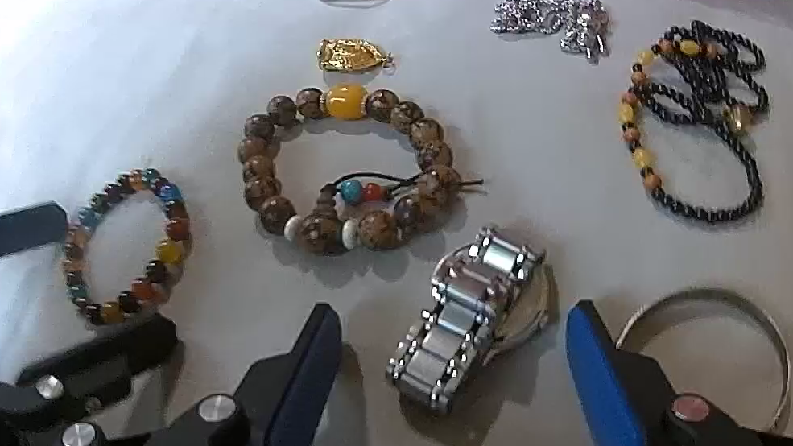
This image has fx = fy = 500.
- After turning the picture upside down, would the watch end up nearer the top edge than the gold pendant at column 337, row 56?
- yes
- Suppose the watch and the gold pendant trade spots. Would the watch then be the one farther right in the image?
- no
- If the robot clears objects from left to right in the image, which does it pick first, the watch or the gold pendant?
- the gold pendant
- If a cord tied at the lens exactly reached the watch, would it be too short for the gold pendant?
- yes
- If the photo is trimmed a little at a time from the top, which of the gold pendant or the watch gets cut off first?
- the gold pendant
